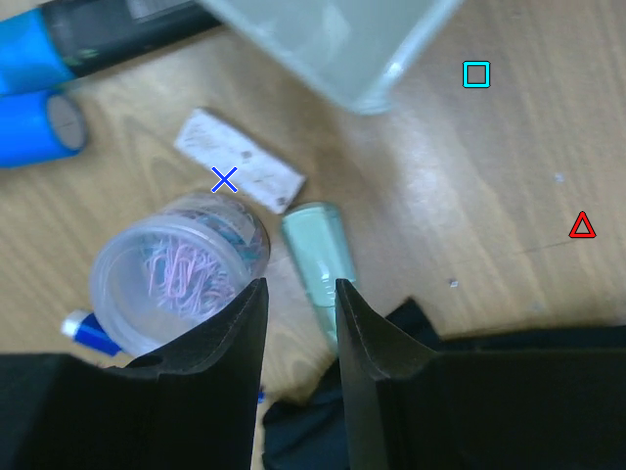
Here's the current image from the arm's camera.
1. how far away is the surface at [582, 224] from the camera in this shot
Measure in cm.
18.4 centimetres
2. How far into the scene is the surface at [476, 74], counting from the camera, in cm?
16.2 centimetres
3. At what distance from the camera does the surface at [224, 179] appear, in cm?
17.9 centimetres
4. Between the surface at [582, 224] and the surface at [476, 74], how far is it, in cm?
9.0 centimetres
